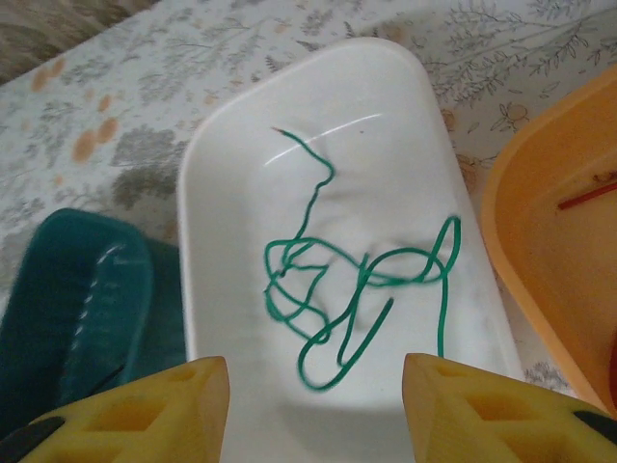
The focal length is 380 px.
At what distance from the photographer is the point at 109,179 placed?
15.35 inches

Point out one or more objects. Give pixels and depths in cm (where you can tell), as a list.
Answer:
- orange plastic tray (540, 270): 19.5 cm
- thin red cable (586, 199)
- thin green cable (369, 277)
- white oblong plastic tray (231, 145): 26.1 cm

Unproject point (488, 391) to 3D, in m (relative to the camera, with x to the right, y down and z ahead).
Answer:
(0.034, 0.030, 0.071)

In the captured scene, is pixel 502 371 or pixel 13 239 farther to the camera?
pixel 13 239

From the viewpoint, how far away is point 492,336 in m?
0.202

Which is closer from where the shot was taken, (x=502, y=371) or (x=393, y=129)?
(x=502, y=371)

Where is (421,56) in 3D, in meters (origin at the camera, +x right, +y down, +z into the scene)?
(0.076, -0.120, 0.257)

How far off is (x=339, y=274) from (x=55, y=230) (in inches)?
9.56

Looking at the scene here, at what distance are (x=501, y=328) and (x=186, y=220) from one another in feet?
0.596

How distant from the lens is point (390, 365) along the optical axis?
0.223 m

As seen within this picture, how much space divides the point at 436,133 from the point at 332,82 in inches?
3.31

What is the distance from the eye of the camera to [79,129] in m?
0.439

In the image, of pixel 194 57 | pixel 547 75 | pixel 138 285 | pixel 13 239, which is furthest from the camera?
pixel 13 239

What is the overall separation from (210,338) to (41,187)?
369 millimetres

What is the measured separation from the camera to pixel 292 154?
0.281 metres

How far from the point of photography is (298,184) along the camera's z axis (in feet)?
0.912

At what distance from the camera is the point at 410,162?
0.240 meters

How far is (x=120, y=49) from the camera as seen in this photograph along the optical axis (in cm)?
43.5
